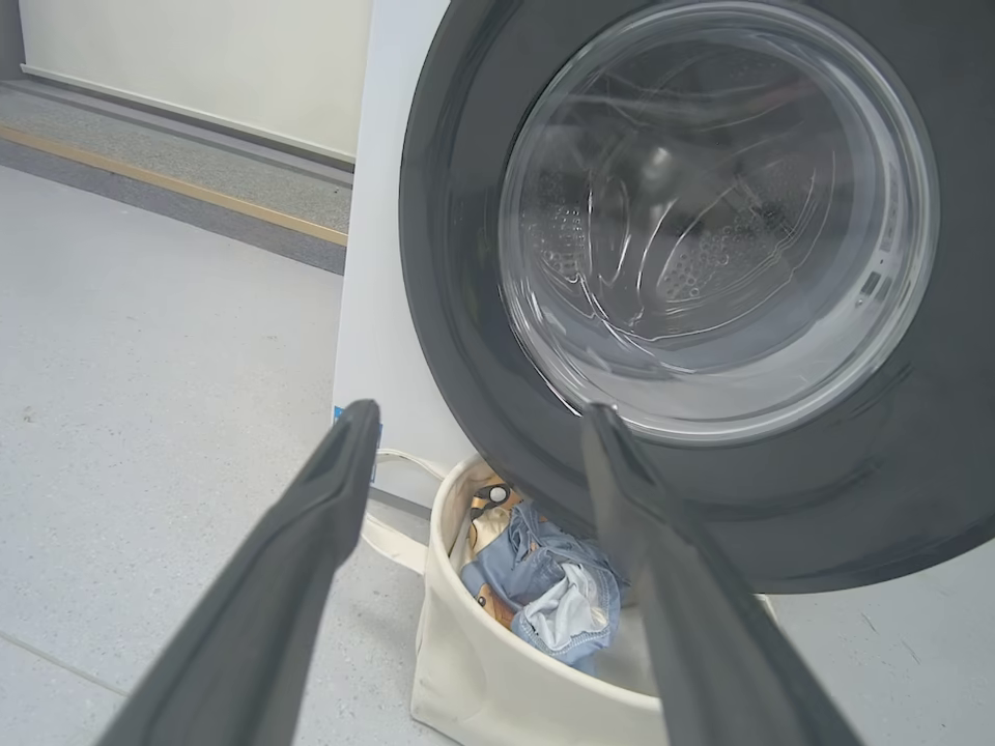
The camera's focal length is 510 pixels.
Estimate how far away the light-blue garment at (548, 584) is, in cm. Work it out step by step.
Real size ≈ 14.0 cm
Edges: (489, 543), (615, 632)
Size in pixels = √((615 - 489)² + (632 - 543)²) = 154 px
Distance = focal length × real size / size in pixels = 510 × 14.0 / 154 = 46.4 cm
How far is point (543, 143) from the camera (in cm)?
44.5
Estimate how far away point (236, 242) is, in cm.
135.6
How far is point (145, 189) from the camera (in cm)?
137.7
